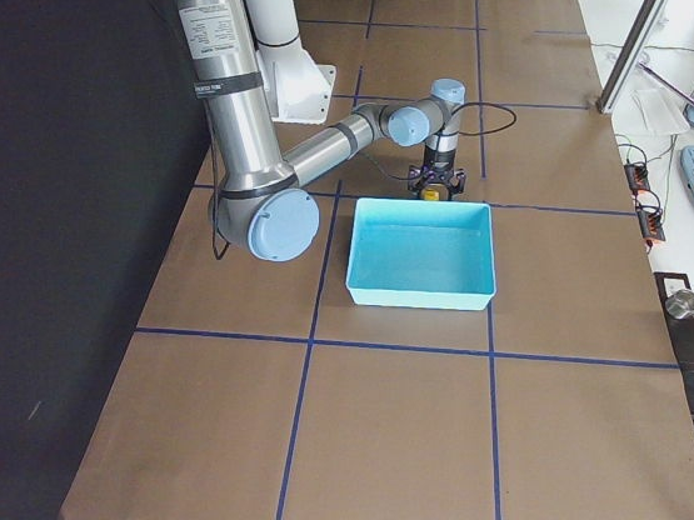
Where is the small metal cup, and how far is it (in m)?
(680, 304), 1.082 m
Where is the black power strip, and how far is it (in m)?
(652, 230), 1.277 m
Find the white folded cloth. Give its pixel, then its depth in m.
(654, 110), 1.589 m
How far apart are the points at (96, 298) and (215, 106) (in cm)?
67.5
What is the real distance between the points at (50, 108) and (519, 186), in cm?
106.6
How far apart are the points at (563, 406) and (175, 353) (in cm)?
83.1
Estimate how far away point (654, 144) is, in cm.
150.5
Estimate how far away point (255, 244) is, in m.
0.691
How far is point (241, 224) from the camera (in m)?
0.699
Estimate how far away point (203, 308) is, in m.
1.069
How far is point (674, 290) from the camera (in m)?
1.111
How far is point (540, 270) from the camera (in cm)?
112.5
